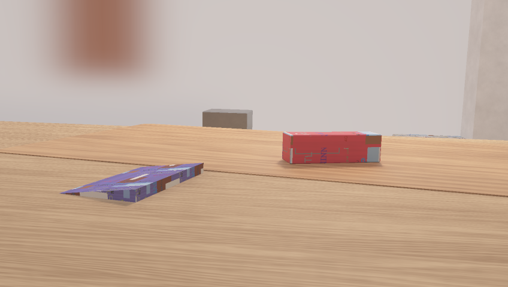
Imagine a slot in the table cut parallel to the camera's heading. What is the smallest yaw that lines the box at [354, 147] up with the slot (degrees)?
77
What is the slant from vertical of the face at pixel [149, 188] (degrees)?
0
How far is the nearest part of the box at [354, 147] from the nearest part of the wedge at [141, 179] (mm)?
81
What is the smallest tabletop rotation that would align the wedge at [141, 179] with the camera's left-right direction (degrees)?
71
